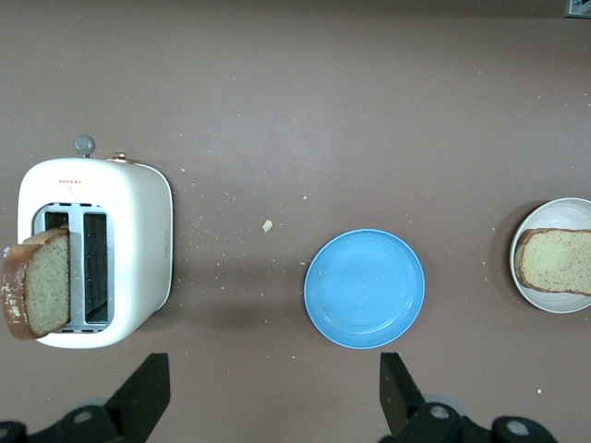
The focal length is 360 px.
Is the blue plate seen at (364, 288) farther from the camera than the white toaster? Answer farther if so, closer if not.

Farther.

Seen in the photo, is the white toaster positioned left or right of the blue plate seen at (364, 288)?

Left.

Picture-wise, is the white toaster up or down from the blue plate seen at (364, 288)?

Up.

